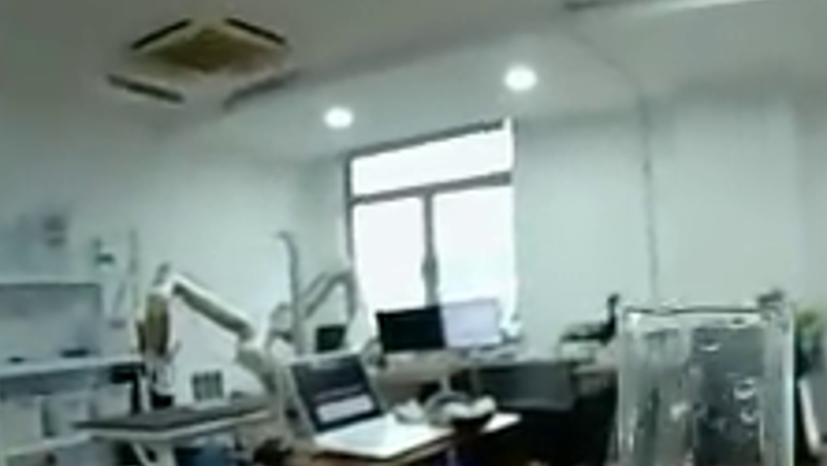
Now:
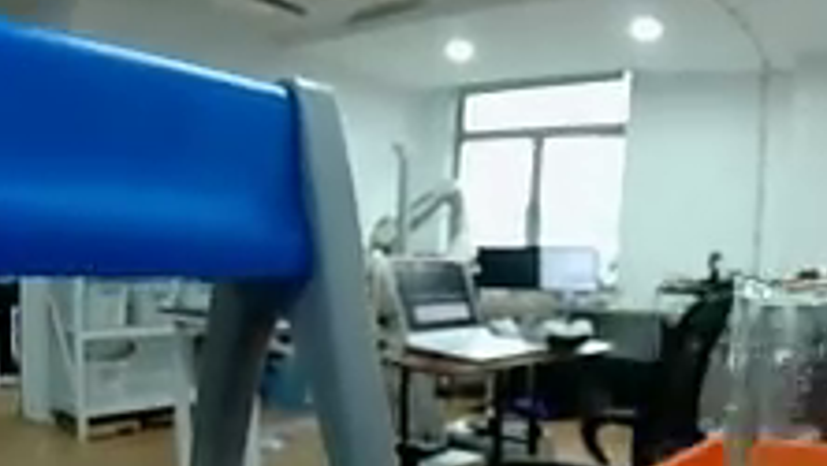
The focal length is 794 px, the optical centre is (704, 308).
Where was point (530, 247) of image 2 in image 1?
[431, 306]
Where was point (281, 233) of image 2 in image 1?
out of view
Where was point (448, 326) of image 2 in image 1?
[354, 421]
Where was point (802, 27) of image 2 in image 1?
[676, 60]
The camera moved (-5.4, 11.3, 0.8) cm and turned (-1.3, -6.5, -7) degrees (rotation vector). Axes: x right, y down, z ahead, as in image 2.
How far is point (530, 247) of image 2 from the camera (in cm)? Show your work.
Match in image 1: (431, 306)
Lens distortion: too large to triangulate
Depth ≈ 592.7 cm
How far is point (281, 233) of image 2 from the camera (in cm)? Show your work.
Match in image 1: out of view, so can't triangulate
Depth ≈ 22.5 cm
